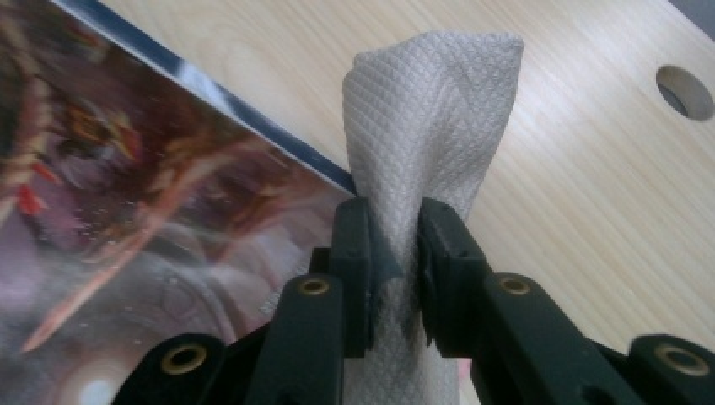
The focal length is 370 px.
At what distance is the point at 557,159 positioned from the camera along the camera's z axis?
0.21 m

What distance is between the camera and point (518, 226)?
19.0 centimetres

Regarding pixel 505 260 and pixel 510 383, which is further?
pixel 505 260

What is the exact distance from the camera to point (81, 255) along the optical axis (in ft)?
0.43

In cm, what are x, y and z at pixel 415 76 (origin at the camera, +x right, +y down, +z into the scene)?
(1.5, -3.1, 9.1)

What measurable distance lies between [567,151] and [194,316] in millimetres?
217

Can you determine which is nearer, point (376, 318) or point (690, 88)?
point (376, 318)

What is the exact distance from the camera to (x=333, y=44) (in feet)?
0.68

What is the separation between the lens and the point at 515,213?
193 mm

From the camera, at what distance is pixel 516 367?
53 mm

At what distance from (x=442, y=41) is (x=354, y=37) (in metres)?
0.14

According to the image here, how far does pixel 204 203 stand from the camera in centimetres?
14.9

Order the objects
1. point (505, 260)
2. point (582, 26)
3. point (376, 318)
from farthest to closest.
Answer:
point (582, 26)
point (505, 260)
point (376, 318)

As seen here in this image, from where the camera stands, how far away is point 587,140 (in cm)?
22.7

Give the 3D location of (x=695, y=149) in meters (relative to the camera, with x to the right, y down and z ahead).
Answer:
(0.232, -0.036, 0.250)

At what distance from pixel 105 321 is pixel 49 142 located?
2.94 inches

